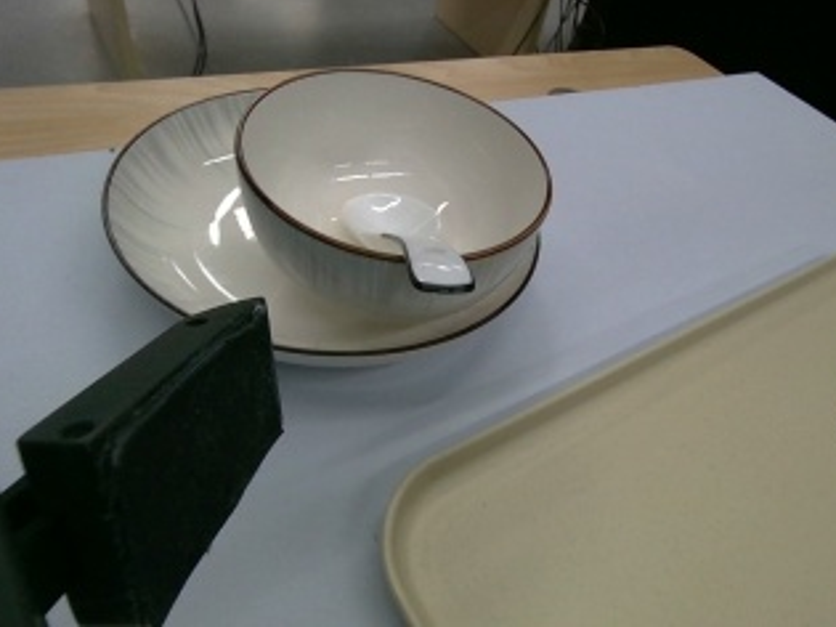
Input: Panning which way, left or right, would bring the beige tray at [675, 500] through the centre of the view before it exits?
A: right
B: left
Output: A
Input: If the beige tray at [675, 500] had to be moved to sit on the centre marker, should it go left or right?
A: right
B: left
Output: B
